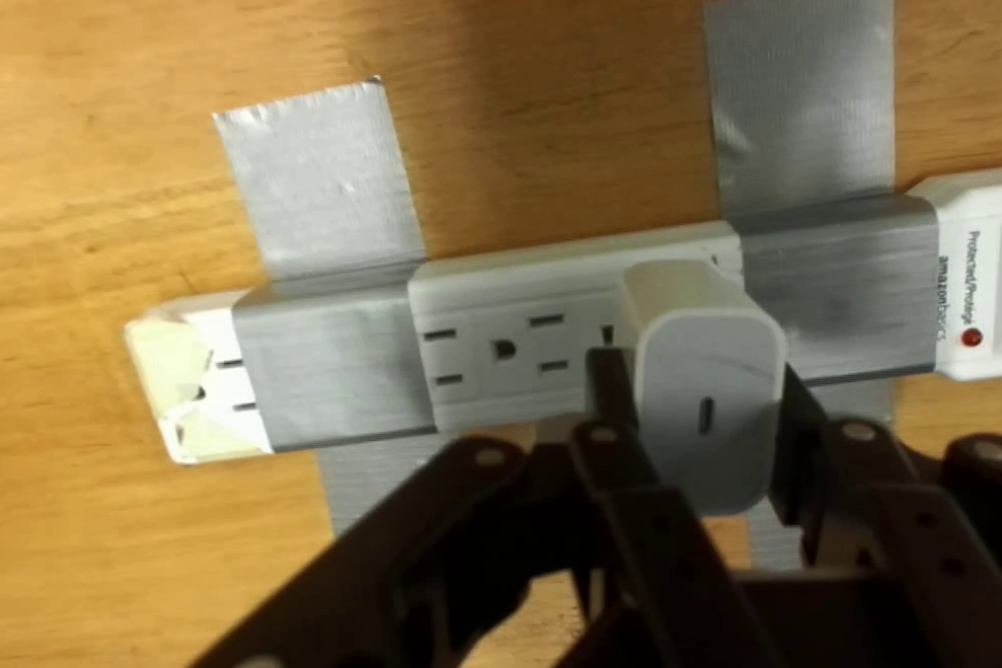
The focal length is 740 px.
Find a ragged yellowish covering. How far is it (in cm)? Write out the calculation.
Pixel: (168, 360)
Edges: (146, 318), (222, 459)
Size in pixels = sqrt((222 - 146)^2 + (459 - 318)^2) = 160 px
True size ≈ 4.2 cm
Depth = focal length * true size / size in pixels = 740 * 4.2 / 160 = 19.4 cm
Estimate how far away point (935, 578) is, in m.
0.083
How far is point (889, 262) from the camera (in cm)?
18.4
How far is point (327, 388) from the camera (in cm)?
19.8
